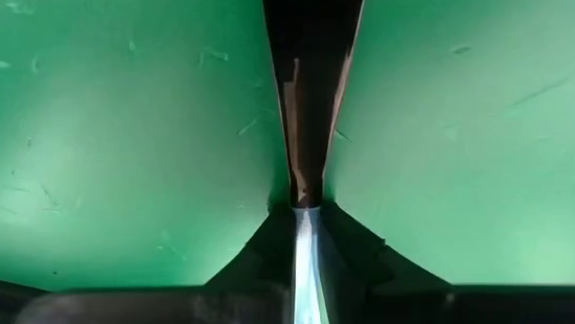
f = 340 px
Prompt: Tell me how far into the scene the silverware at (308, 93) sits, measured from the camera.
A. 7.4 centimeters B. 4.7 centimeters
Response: A

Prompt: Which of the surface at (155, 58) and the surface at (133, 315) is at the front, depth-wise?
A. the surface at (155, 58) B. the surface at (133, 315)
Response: B

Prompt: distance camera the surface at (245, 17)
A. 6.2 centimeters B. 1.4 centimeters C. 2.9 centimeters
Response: A

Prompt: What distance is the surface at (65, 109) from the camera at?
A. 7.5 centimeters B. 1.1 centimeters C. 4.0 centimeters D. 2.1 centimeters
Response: A

